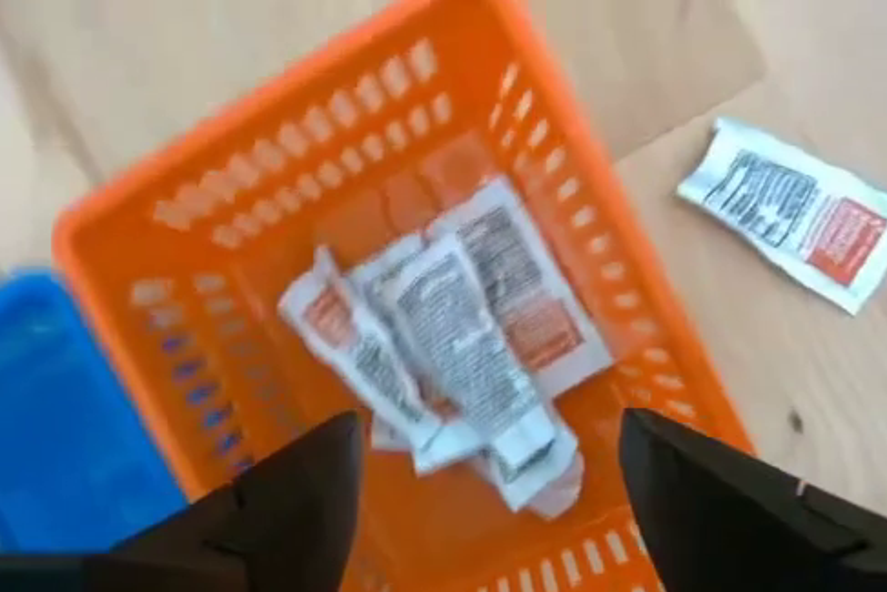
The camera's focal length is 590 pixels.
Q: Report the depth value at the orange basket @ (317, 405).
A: 18.5 cm
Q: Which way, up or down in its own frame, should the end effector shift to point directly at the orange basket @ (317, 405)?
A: Down
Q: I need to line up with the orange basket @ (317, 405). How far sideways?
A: Left by 4.6 cm
